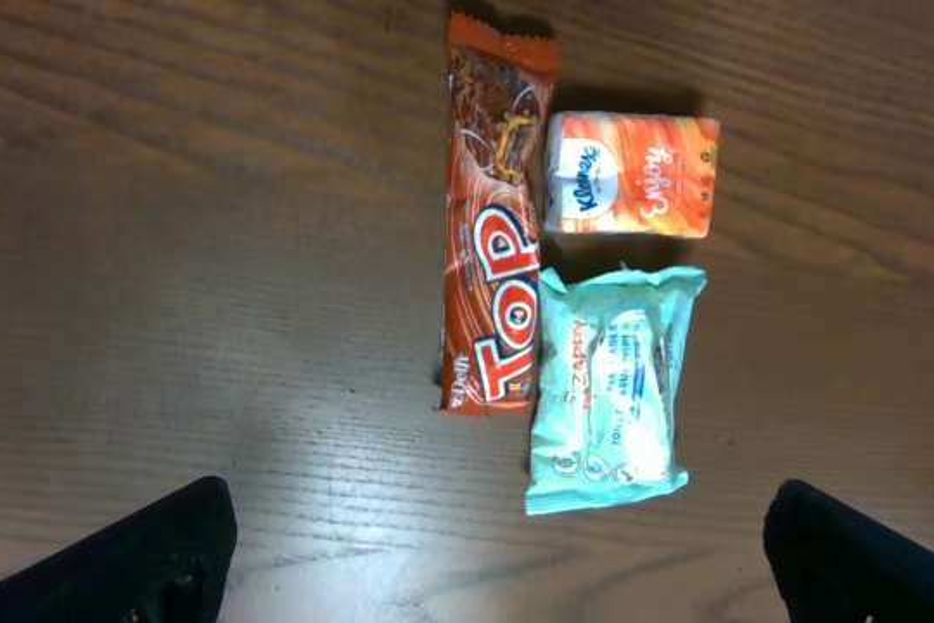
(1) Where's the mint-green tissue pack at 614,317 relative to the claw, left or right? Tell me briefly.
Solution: Right, as far as I can tell.
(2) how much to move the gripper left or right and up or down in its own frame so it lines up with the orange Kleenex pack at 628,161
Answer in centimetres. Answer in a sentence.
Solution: In the end effector's frame, pointing the fingers straight at the orange Kleenex pack at 628,161 calls for a shift of 5.8 cm right and 2.4 cm up.
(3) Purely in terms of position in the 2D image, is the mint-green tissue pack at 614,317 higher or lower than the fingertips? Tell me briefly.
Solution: In the 2D image, the mint-green tissue pack at 614,317 appears higher than the fingertips.
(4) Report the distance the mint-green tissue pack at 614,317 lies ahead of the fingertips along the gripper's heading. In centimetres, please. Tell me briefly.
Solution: Approx. 15.7 cm.
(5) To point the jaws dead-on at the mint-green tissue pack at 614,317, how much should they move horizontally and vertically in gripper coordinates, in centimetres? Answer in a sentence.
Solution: It's 5.4 cm right and 4.2 cm down in the gripper's frame.
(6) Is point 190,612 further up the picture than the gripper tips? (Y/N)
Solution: N.
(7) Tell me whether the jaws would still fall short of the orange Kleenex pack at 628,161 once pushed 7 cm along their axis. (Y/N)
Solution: Y
